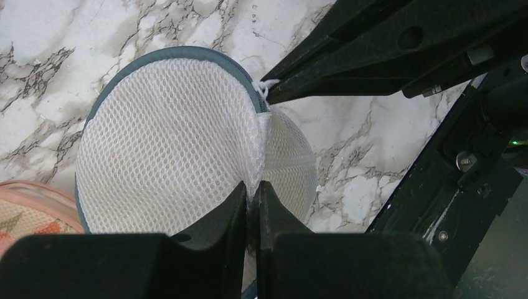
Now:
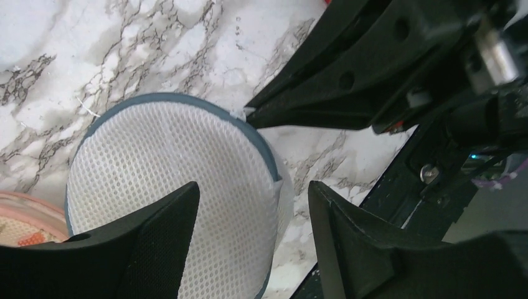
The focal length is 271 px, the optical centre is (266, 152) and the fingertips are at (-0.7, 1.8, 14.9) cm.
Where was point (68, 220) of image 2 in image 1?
[79, 207]
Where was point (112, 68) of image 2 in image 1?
[129, 59]
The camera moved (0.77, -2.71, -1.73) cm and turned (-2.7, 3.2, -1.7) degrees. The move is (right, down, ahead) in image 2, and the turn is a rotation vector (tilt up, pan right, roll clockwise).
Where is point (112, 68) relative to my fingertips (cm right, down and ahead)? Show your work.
In image 1: (129, 59)
Lens distortion: small
Without the rotation = (129, 59) rotated by (2.7, -3.2, 1.7) degrees = (110, 37)
Disparity in y = 37 - 68 = -31 px
Pixels from centre = 37 - 152 = -115 px
Depth = (focal length · move down - pixels from centre · move ahead) / disparity = (271 · (-2.71) - (-115) · (-1.73)) / (-31) = (-734.41 - 198.95) / (-31) = -933.36 / (-31) = 30.1 cm
Right of the camera ≈ -17.3 cm
Down from the camera ≈ -9.5 cm
Offset = (right, down, depth) - fingertips = (-17.3, -9.5, 30.1) - (-0.7, 1.8, 14.9) = (-16.6, -11.3, 15.2) cm
Is that point where the fingertips would close? no
